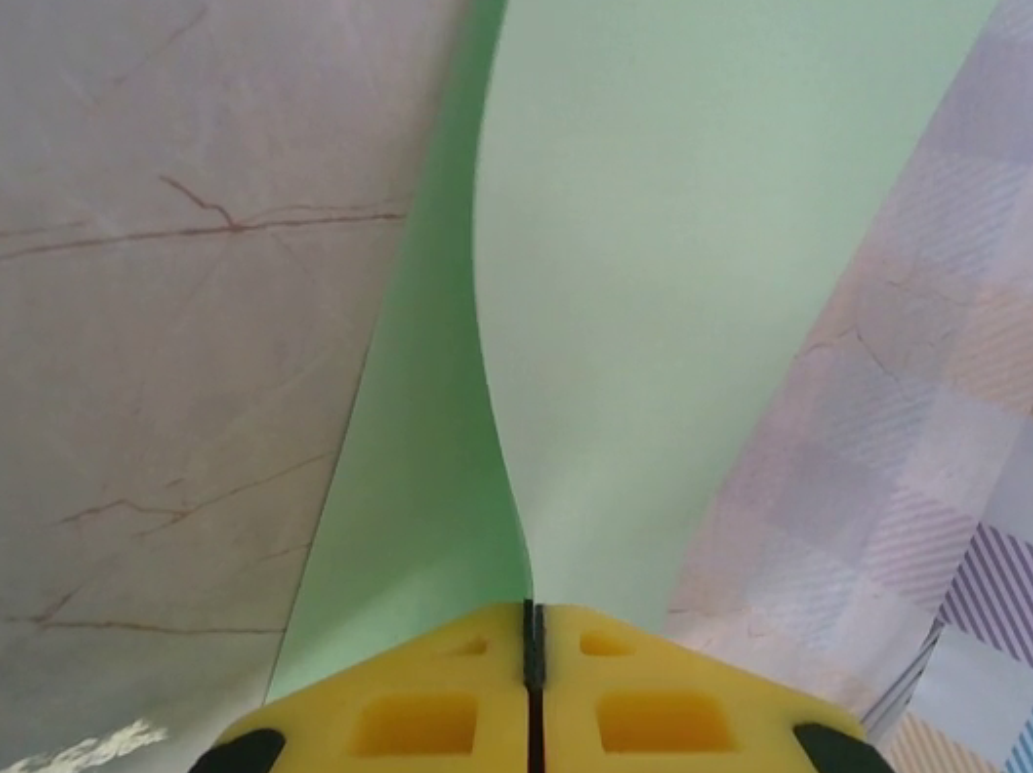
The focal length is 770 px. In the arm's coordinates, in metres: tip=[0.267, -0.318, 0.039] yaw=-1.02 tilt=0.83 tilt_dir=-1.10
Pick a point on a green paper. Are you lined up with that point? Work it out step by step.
Green paper: pixel (727, 61)
Where the gripper would land if lowered vertically: (425, 565)
Gap right in the image ~ 0.060 m
Gap up in the image ~ 0.059 m
Image right, in the arm's axes = (cos(yaw), sin(yaw)) = (cos(-1.02), sin(-1.02)) = (0.523, -0.852)
Image up, in the arm's axes = (-sin(yaw), cos(yaw)) = (0.852, 0.523)
Move = gap right * image right + gap up * image up = 0.060 * (0.523, -0.852) + 0.059 * (0.852, 0.523) = (0.082, -0.020) m
Target = tip + move = (0.267, -0.318) + (0.082, -0.020) = (0.349, -0.338) m
Length of the move = sqrt(0.082**2 + (-0.020)**2) = 0.084 m
Lined up (within 0.02 m)? 0.084 >= 0.02, so no
